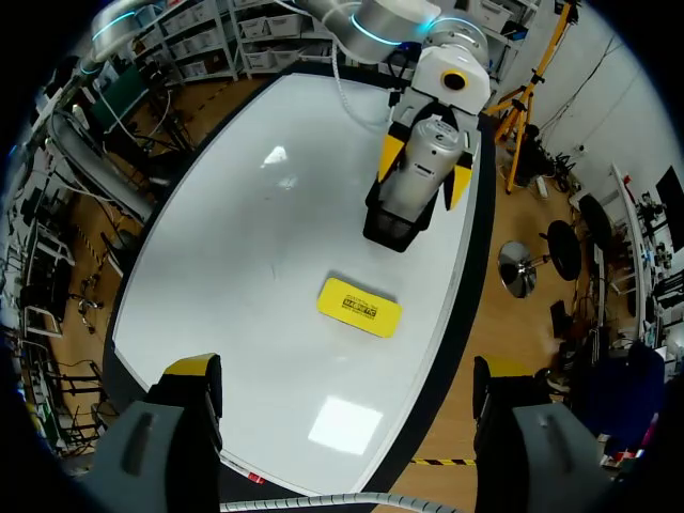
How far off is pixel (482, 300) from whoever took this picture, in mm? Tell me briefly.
From the viewpoint of this photo, pixel (482, 300) is 1098 millimeters away.
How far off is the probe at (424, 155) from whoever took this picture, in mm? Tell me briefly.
From the viewpoint of this photo, the probe at (424, 155) is 168 millimeters away.
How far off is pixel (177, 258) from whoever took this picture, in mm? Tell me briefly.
From the viewpoint of this photo, pixel (177, 258) is 330 millimeters away.
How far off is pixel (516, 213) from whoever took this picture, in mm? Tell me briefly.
From the viewpoint of this photo, pixel (516, 213) is 1241 millimeters away.
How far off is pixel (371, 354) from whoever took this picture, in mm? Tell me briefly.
From the viewpoint of this photo, pixel (371, 354) is 299 millimeters away.
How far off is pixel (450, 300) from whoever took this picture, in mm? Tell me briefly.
From the viewpoint of this photo, pixel (450, 300) is 322 millimeters away.
